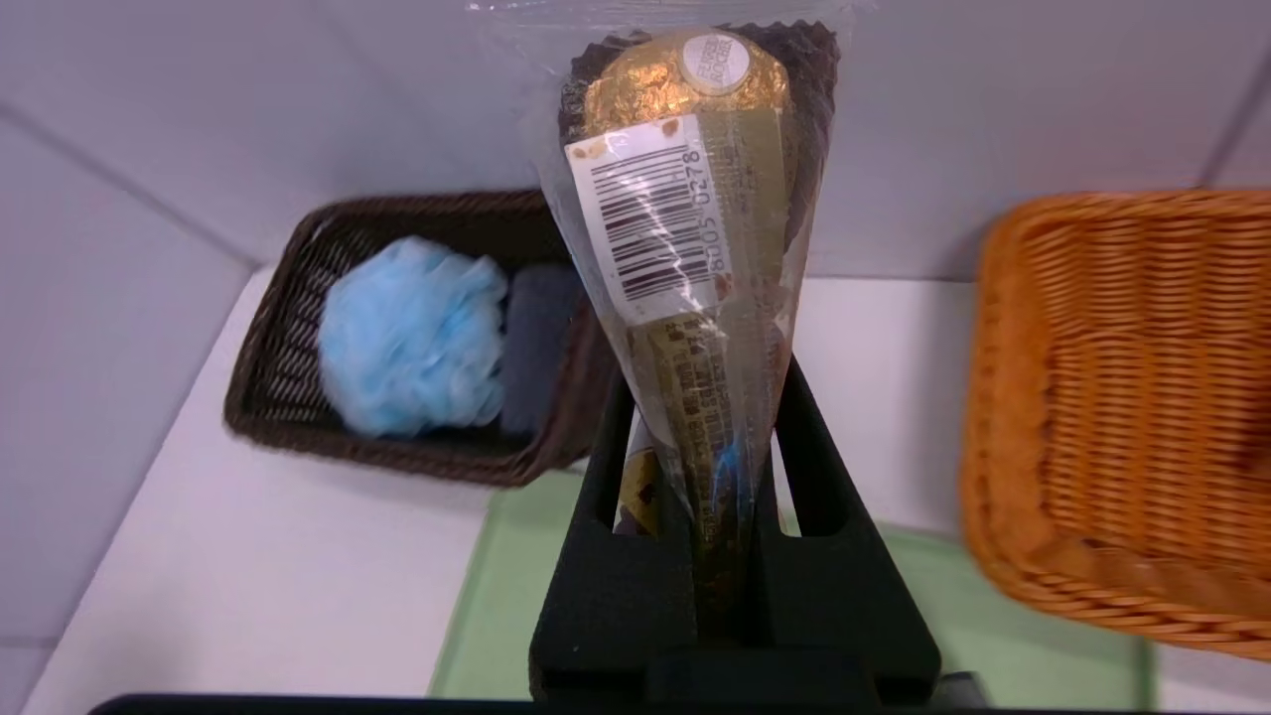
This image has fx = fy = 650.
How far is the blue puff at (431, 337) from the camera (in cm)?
43.2
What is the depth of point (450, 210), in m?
0.455
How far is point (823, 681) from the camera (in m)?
0.057
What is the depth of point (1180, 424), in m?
0.324
